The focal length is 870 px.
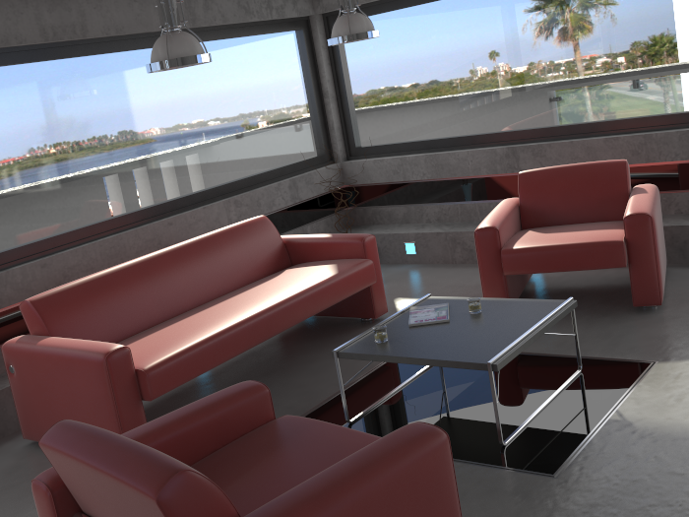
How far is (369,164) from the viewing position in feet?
28.5

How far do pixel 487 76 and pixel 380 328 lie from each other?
151 inches

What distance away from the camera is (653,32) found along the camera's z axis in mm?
6982

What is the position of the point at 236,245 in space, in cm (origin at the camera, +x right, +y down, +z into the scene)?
(-81, -10, 650)

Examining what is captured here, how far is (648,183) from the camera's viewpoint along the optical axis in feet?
23.5

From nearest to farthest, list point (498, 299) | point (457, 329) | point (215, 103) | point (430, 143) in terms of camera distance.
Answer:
point (457, 329), point (498, 299), point (215, 103), point (430, 143)

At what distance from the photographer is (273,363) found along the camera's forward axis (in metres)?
6.07

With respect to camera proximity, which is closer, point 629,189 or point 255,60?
point 629,189

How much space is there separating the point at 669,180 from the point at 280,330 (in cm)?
350

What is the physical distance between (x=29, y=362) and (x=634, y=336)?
363 cm

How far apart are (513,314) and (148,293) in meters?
2.41

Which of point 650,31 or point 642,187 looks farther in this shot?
point 650,31

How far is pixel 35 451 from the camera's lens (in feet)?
17.1

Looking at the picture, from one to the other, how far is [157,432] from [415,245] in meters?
5.05

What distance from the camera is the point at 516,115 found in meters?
7.84

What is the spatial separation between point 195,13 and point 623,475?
5.19 meters

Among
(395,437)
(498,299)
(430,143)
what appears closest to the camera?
(395,437)

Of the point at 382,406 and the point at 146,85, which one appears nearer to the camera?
the point at 382,406

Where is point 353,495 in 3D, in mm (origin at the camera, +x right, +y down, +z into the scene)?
(27, 726, 2705)

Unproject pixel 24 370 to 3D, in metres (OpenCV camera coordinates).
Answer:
(-1.88, 0.66, 5.07)

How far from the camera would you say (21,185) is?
20.1 ft

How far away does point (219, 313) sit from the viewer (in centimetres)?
557

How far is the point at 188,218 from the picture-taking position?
7.22 meters
